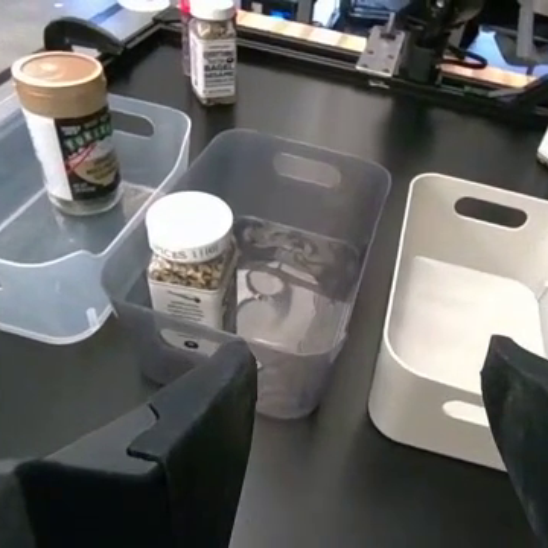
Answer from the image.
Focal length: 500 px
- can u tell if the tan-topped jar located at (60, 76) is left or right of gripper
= left
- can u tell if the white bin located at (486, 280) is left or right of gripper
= right
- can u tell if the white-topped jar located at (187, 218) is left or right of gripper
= left
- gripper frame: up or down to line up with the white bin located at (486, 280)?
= down
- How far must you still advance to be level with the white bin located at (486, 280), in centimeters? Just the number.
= 31.8
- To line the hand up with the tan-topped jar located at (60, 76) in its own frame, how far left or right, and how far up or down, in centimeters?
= 19.9 to the left, then 7.4 up
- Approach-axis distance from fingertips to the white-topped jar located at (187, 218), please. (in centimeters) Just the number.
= 16.6
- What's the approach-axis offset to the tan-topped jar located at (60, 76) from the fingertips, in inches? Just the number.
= 11.2
